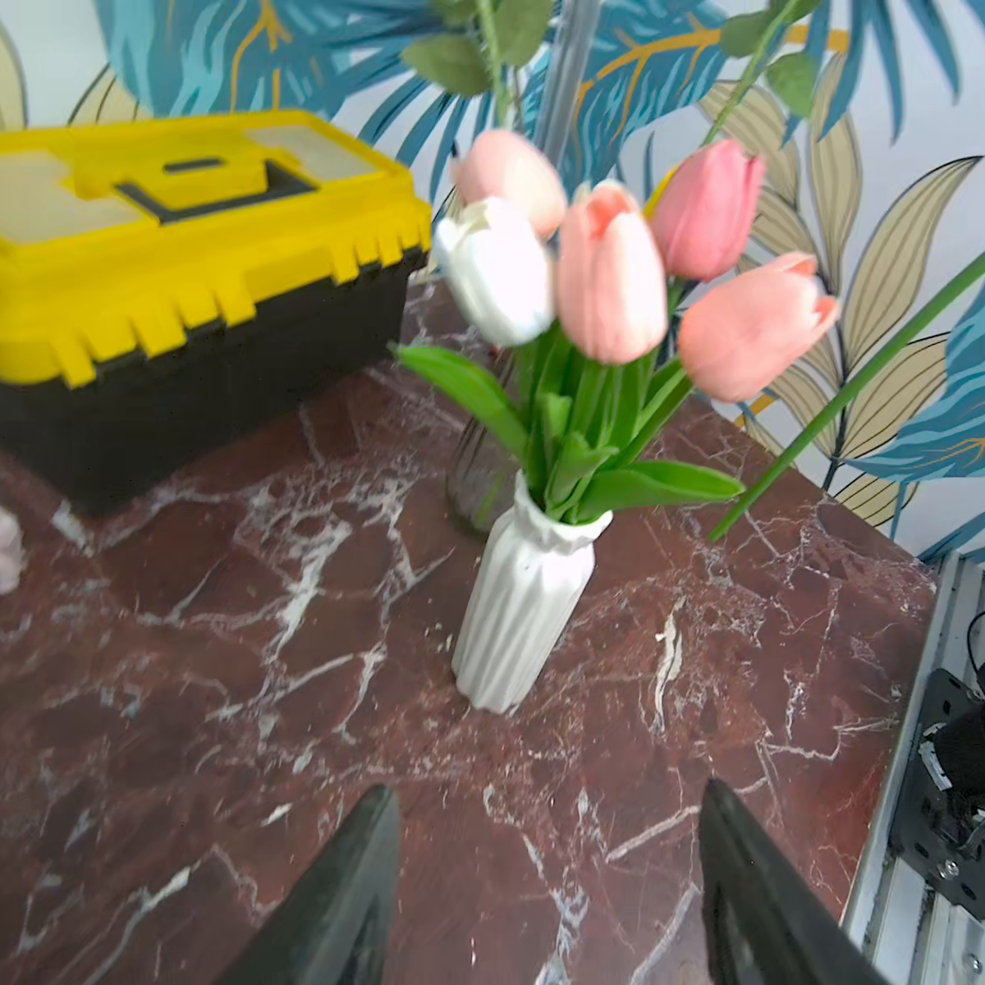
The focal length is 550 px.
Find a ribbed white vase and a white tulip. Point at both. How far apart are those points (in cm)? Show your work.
Ribbed white vase: at (538, 562), depth ≈ 28.7 cm
White tulip: at (489, 251), depth ≈ 16.2 cm
Offset across the image ≈ 10.2 cm
Depth offset = 28.7 - 16.2 = 12.5 cm
Total distance = sqrt(offset across the image^2 + depth offset^2) = sqrt(10.2^2 + 12.5^2) = 16.1 cm
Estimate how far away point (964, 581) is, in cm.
65.7
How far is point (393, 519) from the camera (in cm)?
47.5
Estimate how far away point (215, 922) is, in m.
0.28
